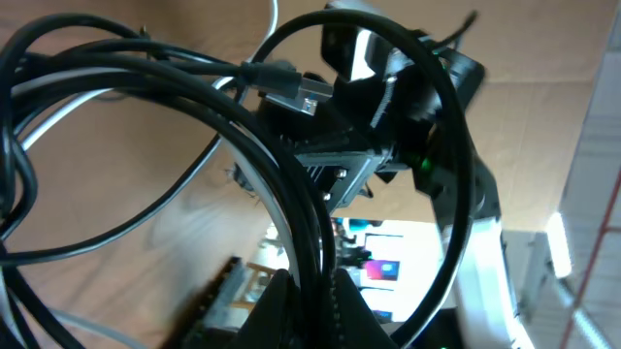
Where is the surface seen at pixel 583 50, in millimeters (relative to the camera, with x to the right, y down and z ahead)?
(611, -280, 703)

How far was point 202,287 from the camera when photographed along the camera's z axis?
57.1 cm

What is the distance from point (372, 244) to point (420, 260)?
0.470 metres

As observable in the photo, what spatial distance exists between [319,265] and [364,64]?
0.519 ft

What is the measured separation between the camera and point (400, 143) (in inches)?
10.86

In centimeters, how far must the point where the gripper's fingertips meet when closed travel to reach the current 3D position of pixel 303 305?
1.1

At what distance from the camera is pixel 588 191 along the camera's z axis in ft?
8.992

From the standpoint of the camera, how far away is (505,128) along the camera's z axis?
2.611 feet

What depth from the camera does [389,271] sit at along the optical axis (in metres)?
2.964

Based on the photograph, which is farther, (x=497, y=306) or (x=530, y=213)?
(x=530, y=213)

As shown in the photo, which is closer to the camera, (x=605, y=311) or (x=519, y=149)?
(x=519, y=149)

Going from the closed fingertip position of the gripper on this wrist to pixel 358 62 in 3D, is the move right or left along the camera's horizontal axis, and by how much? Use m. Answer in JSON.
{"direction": "right", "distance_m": 0.031}

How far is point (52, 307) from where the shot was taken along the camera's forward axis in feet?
0.989

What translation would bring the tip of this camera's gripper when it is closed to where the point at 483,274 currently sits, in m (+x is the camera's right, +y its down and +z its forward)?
(0.173, 0.067, 0.221)

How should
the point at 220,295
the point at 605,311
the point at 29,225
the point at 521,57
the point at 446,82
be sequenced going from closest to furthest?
the point at 446,82 → the point at 29,225 → the point at 220,295 → the point at 521,57 → the point at 605,311

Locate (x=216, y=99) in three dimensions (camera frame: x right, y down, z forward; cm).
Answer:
(-2.6, -2.0, 8.5)

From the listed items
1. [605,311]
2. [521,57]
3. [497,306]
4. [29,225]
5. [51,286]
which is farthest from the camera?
[605,311]

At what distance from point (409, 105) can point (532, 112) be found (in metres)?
0.693

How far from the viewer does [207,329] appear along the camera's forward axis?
1.742 ft

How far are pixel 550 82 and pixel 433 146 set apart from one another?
676 mm

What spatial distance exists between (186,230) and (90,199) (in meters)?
0.192

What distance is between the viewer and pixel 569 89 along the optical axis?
0.736 m

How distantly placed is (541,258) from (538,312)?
2.171 feet

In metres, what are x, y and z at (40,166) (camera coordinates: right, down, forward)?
(-0.248, -0.008, 0.284)

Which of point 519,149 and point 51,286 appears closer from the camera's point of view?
point 51,286

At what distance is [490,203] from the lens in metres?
0.278

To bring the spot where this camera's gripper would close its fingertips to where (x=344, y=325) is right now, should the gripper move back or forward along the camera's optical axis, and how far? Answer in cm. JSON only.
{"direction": "back", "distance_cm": 3.2}
